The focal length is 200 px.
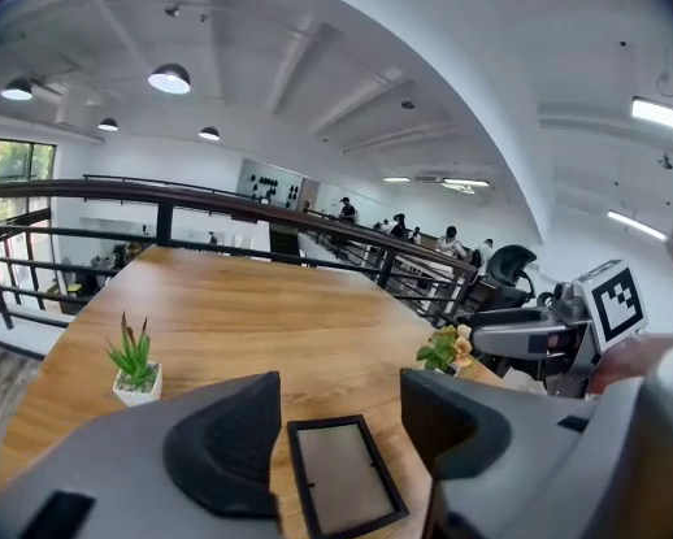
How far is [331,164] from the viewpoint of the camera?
562.9 cm

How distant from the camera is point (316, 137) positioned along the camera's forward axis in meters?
5.043

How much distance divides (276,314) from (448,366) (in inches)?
15.41

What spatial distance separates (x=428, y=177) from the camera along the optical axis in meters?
4.859

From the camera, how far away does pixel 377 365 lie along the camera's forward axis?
386mm

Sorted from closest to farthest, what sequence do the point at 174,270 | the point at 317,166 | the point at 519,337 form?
the point at 519,337 → the point at 174,270 → the point at 317,166

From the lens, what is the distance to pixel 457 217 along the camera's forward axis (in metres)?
4.643

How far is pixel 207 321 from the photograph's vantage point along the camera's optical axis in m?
0.350

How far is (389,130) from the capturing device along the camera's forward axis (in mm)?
3862

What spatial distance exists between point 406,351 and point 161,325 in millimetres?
550

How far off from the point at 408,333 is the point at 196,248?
2.913 ft

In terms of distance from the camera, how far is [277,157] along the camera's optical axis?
5.051m

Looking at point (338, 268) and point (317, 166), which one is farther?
point (317, 166)

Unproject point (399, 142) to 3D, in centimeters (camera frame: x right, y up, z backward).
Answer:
(144.4, 297.8, -402.7)

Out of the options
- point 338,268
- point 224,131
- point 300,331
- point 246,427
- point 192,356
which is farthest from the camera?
point 224,131

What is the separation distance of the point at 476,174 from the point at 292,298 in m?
5.308

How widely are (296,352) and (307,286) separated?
1.114ft

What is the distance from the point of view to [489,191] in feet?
13.189

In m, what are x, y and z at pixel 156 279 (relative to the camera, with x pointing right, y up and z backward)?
(-0.469, -0.022, -0.408)

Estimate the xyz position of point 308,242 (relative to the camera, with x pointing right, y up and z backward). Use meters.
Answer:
(-0.740, 0.727, -5.155)

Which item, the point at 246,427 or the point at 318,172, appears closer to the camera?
the point at 246,427

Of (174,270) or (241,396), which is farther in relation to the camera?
(174,270)

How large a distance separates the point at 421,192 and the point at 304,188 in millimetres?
3524
